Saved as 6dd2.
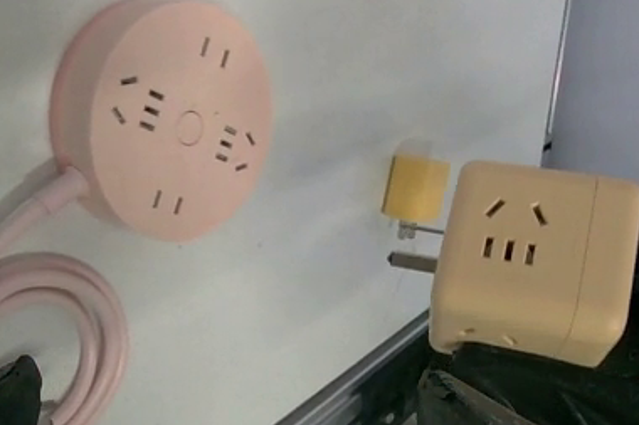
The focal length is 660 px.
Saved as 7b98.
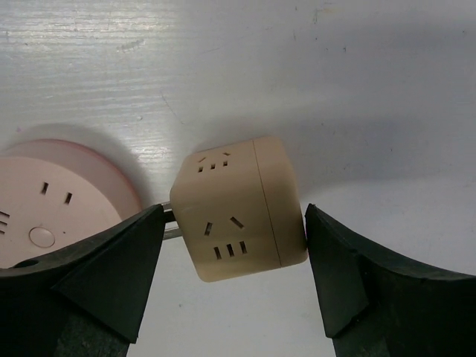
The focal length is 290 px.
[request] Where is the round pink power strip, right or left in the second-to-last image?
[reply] left
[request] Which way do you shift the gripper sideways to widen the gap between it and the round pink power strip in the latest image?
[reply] right
